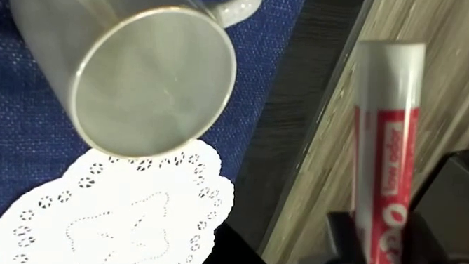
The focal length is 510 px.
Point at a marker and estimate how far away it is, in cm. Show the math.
Position in the image: (388, 139)
Edge pixels: (354, 174), (412, 179)
Apparent size = sqrt((412 - 354)^2 + (179 - 174)^2) = 58 px
Actual size: about 1.7 cm
Depth = focal length * actual size / apparent size = 510 * 1.7 / 58 = 14.9 cm
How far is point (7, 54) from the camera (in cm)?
32.5
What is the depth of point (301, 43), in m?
1.806
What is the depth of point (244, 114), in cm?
50.7
